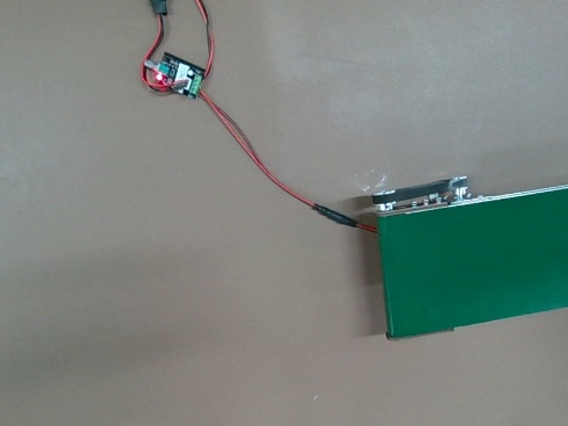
the small circuit board seen at 179,72 est. width: 1.4 inches
depth at the small circuit board seen at 179,72: 19.9 inches
est. length of the small circuit board seen at 179,72: 2.1 inches
